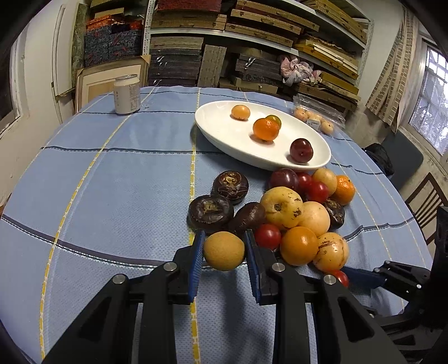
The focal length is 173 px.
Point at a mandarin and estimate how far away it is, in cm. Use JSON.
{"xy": [266, 128], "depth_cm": 27.4}
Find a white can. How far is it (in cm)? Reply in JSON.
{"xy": [127, 95], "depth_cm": 29.2}
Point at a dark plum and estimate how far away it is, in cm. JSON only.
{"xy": [301, 150], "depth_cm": 24.6}
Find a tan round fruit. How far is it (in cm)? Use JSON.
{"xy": [224, 250], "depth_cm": 10.5}
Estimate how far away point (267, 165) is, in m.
0.21
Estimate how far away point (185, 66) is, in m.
1.02
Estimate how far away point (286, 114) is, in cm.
37.0
